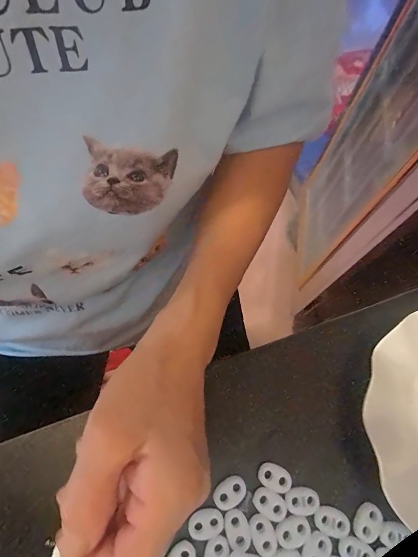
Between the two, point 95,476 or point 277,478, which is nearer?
point 95,476

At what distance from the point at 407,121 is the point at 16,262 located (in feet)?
2.106

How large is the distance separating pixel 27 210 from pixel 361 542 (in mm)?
294

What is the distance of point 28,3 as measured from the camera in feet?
0.411

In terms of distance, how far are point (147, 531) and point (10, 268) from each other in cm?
17.6

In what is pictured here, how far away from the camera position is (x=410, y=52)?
54.8 centimetres

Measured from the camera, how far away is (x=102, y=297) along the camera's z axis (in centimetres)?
29.4

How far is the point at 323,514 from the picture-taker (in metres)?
0.196

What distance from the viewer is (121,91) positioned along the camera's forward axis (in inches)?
5.95

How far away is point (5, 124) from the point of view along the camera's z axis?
0.147 metres

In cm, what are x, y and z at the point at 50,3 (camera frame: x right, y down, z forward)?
(-6.8, -11.7, 12.8)

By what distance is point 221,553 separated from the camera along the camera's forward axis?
18.6 cm

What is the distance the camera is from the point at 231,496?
198mm

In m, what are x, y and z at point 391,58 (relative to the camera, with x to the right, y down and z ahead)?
(0.369, -0.445, 0.605)

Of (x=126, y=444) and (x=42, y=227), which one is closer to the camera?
(x=126, y=444)

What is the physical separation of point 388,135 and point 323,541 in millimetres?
659

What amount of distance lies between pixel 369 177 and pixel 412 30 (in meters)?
0.261

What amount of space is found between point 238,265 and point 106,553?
0.184 metres

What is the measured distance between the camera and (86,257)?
223 millimetres

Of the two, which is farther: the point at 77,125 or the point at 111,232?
the point at 111,232

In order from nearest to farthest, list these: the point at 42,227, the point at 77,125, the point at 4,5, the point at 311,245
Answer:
the point at 4,5
the point at 77,125
the point at 42,227
the point at 311,245

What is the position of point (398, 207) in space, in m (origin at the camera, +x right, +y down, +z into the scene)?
(0.574, -0.216, 0.905)

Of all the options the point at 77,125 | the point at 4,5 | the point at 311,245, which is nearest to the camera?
the point at 4,5
